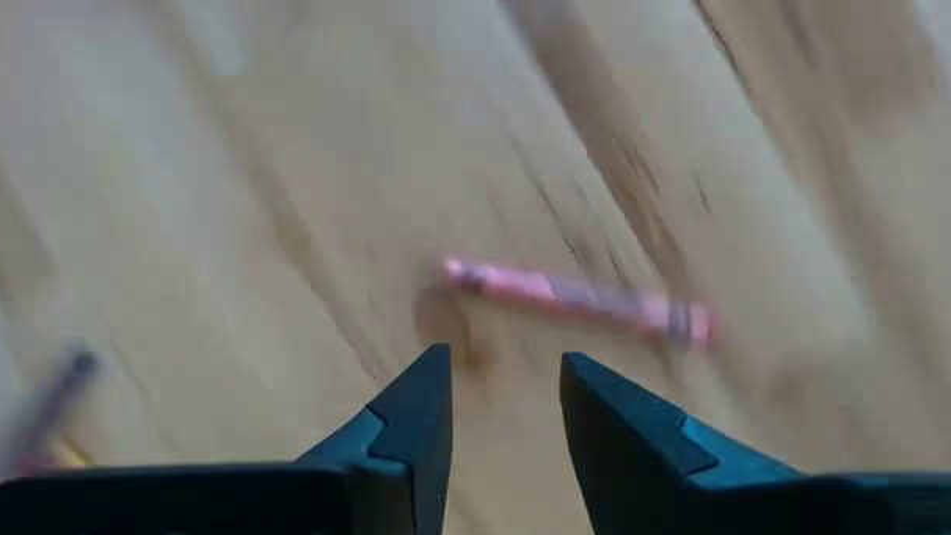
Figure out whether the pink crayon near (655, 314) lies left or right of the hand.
Right.
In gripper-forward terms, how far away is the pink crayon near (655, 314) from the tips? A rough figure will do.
~4 centimetres.
